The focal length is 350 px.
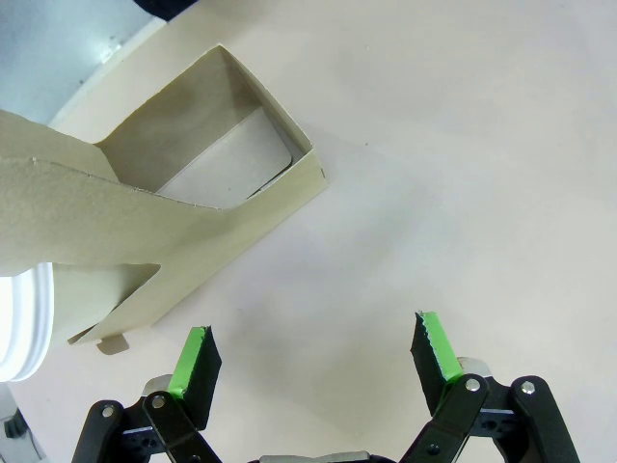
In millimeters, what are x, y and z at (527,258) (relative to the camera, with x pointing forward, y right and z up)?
(220, 160, -16)

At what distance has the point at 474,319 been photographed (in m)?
0.22

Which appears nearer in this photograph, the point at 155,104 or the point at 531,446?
the point at 531,446

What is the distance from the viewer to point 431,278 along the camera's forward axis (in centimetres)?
23.0

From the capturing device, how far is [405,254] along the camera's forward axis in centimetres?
23.3

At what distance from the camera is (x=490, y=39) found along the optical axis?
23.6 cm

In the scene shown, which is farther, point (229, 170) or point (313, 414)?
point (229, 170)

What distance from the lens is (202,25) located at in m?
0.27

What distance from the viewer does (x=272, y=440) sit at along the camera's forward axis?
23.4 centimetres

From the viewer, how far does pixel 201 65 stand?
0.17 meters

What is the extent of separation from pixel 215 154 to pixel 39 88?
1.85 m

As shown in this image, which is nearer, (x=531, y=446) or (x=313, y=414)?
(x=531, y=446)

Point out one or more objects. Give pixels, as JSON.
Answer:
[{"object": "white lidded cup", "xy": [24, 319]}, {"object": "carrier", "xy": [144, 222]}]

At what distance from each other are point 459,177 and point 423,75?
0.09 meters

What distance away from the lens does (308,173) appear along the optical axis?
19.8cm

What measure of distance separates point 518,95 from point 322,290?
219 millimetres

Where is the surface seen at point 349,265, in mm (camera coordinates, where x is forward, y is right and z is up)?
(238, 28, -20)

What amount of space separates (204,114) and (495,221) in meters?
0.21
